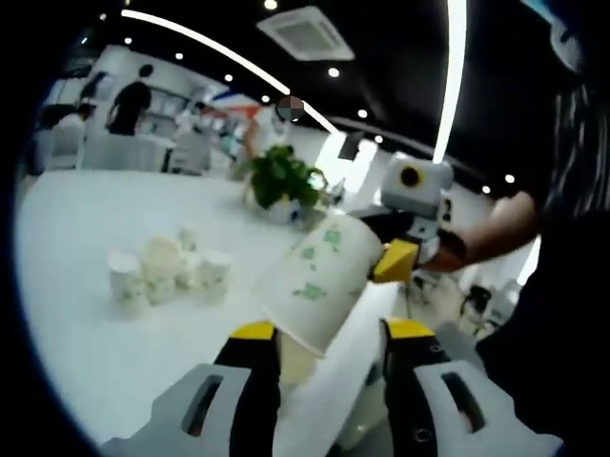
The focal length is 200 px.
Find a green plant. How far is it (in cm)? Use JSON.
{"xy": [282, 175], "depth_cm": 70.1}
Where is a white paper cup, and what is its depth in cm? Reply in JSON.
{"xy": [214, 266], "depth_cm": 27.6}
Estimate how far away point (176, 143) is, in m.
1.934
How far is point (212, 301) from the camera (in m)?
0.302
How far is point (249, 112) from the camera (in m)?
4.424
